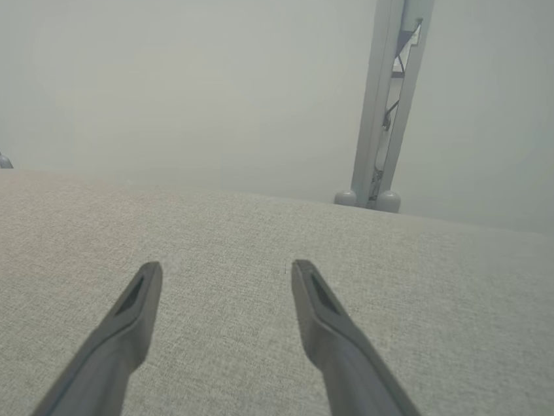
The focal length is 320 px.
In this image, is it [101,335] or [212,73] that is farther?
[212,73]

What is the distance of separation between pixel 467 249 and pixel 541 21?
0.37 meters

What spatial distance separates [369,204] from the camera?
64.9cm

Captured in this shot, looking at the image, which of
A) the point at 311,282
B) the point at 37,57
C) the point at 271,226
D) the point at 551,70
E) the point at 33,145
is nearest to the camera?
the point at 311,282

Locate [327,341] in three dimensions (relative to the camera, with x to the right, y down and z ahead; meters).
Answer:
(0.012, 0.032, 0.079)

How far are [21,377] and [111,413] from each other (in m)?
0.15

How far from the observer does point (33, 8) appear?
609 millimetres

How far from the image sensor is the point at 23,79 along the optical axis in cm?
70.2

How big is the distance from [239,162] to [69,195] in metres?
0.36

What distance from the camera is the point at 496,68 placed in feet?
1.64

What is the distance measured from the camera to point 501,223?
1.963 ft

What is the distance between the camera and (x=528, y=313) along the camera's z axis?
21.2 centimetres

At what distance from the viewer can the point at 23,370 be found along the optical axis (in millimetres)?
155

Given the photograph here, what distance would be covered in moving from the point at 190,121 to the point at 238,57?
156 mm

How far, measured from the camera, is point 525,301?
0.22 metres

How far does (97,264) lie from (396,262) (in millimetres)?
230

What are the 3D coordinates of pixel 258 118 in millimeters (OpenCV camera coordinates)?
(-36, -163, 612)

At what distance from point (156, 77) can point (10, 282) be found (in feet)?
1.68

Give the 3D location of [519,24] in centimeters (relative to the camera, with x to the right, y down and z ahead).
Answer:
(30.2, -23.0, 47.0)

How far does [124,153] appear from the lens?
0.73 meters

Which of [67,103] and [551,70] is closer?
[551,70]

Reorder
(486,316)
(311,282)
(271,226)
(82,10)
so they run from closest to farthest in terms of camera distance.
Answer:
(311,282)
(486,316)
(271,226)
(82,10)

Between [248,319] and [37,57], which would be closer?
[248,319]
